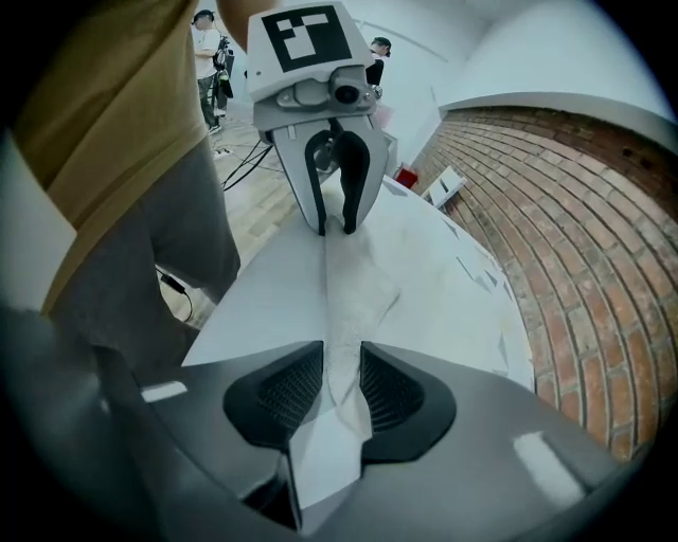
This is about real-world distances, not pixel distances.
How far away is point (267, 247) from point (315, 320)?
76mm

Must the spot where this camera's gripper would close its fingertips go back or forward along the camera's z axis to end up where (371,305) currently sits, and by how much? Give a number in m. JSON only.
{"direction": "forward", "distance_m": 0.034}

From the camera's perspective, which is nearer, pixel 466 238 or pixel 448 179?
pixel 466 238

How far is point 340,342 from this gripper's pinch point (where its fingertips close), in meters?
0.01

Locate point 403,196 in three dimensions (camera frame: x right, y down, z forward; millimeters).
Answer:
(144, -156, 339)

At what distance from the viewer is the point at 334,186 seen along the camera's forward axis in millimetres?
237

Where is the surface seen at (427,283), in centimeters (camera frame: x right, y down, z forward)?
(11.2, 2.5, 19.2)

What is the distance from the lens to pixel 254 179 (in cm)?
131.4

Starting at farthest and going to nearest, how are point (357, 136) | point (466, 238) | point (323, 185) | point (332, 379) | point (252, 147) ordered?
point (252, 147)
point (466, 238)
point (323, 185)
point (357, 136)
point (332, 379)

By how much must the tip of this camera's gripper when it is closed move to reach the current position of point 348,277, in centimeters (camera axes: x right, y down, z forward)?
(1.4, -4.0, 4.1)

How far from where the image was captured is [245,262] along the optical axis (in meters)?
0.88

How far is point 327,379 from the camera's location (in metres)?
0.09

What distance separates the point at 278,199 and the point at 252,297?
1373 millimetres

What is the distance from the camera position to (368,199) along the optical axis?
140 mm

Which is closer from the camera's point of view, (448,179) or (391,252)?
(391,252)

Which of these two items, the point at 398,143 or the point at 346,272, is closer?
the point at 346,272

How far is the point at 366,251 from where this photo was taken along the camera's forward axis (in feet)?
0.58

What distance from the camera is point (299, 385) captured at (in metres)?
0.08

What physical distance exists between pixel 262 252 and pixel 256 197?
1.35m

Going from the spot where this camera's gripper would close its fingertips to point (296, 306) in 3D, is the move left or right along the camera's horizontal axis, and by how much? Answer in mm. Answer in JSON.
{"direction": "left", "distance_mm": 26}

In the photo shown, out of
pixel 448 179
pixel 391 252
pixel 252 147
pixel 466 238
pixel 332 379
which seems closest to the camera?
pixel 332 379

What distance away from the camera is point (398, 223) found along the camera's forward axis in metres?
0.25

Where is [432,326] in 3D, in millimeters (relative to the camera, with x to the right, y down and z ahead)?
(101, 69, 154)

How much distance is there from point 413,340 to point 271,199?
1.42 meters

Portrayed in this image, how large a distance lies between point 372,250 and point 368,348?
0.379 ft

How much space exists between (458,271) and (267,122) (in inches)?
13.22

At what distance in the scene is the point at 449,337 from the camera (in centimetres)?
15.5
